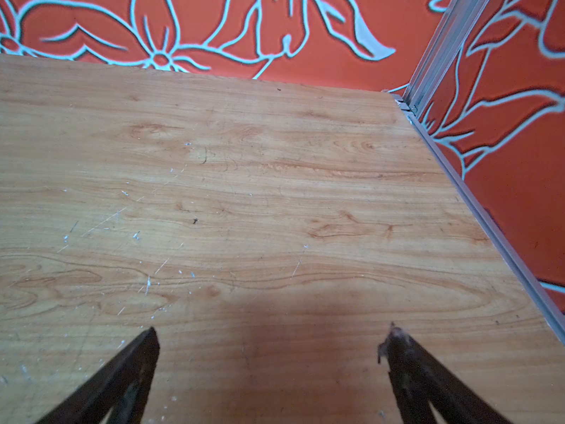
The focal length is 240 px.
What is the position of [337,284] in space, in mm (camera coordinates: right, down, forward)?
(43, 53, 191)

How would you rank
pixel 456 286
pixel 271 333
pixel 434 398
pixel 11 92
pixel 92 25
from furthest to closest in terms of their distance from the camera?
pixel 92 25
pixel 11 92
pixel 456 286
pixel 271 333
pixel 434 398

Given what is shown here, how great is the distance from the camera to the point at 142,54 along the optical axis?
1.243ft

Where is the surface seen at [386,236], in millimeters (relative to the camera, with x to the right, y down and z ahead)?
(97, 21, 228)

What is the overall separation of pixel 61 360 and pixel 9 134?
0.816ft

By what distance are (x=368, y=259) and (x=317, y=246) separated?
0.149 ft

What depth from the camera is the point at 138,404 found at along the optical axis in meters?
0.08

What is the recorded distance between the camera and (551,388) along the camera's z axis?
0.561 feet

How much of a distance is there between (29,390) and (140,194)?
5.49 inches

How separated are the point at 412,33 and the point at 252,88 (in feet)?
0.90

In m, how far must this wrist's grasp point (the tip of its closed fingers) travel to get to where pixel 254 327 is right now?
0.07

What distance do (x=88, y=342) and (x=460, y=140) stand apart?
495mm

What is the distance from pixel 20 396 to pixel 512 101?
51.8 centimetres

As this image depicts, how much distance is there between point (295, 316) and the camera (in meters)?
0.17

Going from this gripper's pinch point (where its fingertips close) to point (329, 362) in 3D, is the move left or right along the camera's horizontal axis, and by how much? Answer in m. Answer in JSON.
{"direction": "right", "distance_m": 0.035}

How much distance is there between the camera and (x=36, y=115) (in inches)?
10.27

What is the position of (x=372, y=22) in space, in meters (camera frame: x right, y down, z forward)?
(0.140, -0.280, 0.373)

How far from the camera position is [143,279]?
171 millimetres

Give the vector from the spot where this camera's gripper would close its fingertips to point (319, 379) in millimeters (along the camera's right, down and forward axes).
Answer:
(28, 49, 56)

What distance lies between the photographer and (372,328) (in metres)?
0.17

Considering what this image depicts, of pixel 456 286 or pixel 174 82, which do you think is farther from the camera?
pixel 174 82

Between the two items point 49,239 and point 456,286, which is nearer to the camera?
point 49,239

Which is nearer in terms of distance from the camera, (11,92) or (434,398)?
(434,398)

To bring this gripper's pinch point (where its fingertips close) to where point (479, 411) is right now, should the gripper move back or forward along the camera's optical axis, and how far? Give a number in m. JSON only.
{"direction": "back", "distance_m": 0.034}

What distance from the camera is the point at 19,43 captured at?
35.3cm

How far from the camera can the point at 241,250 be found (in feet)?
0.64

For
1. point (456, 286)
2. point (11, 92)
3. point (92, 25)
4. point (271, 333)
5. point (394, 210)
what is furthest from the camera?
point (92, 25)
